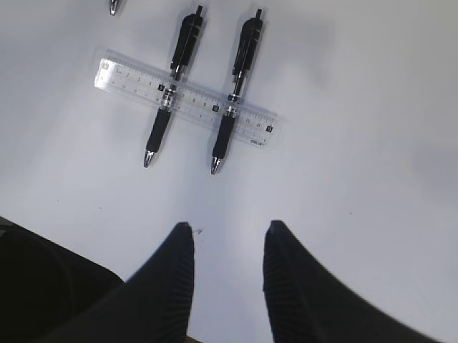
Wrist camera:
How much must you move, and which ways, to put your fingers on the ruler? left: 87 millimetres; up: 11 millimetres; forward: 214 millimetres
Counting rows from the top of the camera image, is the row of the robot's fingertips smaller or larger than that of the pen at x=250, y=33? larger
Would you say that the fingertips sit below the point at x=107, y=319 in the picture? no
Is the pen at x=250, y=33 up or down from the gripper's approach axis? up
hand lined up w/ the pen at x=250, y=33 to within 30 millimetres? no
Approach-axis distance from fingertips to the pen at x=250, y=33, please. 214 millimetres
